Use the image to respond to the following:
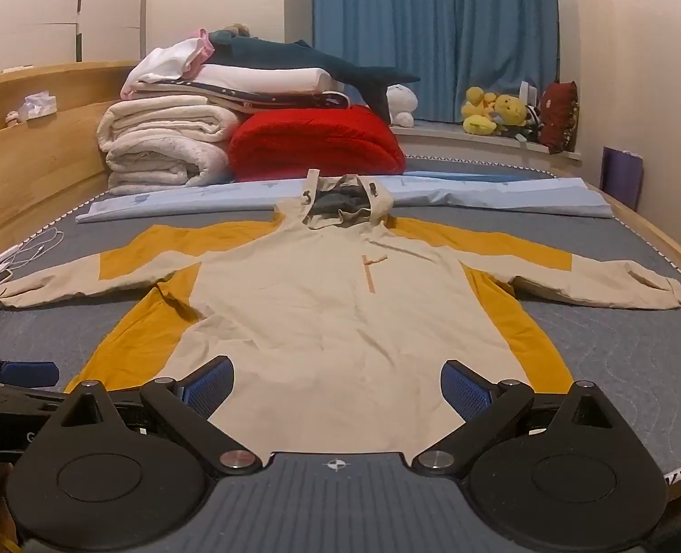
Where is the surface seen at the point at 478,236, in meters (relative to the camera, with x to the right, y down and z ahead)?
(0.309, -0.091, 0.706)

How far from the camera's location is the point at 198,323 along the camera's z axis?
1.499ft

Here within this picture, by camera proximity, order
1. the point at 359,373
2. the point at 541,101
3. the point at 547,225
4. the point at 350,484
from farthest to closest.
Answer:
the point at 541,101 > the point at 547,225 > the point at 359,373 > the point at 350,484

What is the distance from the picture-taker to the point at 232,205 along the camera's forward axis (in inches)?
36.08

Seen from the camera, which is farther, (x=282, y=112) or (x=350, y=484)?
(x=282, y=112)

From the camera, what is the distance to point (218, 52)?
41.77 inches

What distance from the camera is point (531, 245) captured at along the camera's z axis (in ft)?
2.173

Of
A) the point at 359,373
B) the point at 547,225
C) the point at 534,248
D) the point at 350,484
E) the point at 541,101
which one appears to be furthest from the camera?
the point at 541,101

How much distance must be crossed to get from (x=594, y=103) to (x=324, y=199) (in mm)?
1548

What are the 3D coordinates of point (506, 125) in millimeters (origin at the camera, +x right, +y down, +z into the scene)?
(856, -784, 1459)

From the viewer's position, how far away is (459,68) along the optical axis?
184.0cm

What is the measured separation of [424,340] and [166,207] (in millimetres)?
860

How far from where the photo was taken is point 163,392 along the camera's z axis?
0.250ft

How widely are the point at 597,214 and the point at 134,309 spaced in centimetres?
130.2

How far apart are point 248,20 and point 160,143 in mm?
825

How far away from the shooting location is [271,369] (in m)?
0.392

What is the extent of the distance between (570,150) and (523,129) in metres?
0.280

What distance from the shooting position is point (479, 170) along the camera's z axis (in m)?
1.311

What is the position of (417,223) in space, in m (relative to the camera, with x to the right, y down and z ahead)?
(0.179, -0.124, 0.760)

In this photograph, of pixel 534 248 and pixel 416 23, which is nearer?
pixel 534 248

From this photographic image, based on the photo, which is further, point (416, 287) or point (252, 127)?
point (252, 127)

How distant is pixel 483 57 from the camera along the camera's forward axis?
1.792 meters

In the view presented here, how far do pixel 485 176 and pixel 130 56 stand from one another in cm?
185.7
